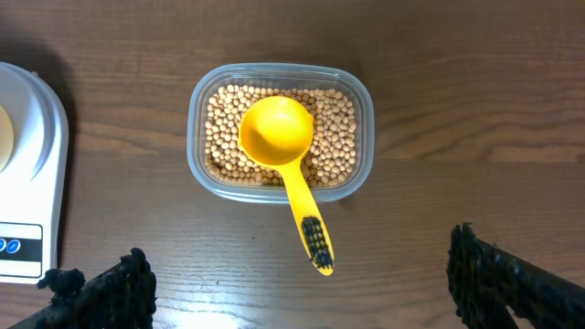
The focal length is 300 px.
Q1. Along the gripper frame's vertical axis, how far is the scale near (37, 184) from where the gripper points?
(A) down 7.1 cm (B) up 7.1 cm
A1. A

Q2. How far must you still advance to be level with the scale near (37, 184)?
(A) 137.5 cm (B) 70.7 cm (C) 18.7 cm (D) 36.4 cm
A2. C

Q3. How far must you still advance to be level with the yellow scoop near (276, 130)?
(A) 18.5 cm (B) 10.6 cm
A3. A

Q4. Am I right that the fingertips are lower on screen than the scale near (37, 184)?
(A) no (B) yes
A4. B

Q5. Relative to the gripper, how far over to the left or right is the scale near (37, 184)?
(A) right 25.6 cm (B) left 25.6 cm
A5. B

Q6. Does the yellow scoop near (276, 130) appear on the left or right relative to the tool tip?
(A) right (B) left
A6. B

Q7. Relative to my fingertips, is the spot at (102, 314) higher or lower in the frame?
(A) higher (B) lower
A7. B

